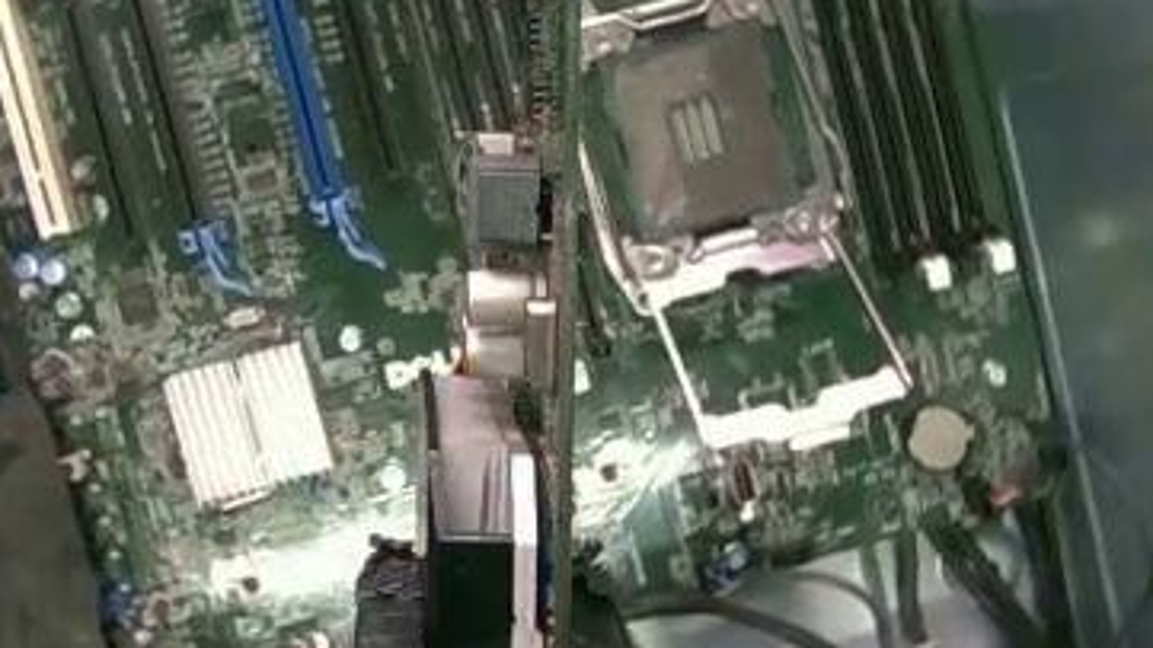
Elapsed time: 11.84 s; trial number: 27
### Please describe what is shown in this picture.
The picture shows a close view from above of a green computer circuit board with slots, a silver ribbed heatsink and a processor socket, with an upright green-edged part in front of it.

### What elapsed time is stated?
11.84 s

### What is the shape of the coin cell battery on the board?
Round, like a disc

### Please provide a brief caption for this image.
Close view of a computer motherboard

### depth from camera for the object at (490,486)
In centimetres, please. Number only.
13.3

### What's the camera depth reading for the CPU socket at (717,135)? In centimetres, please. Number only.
39.3

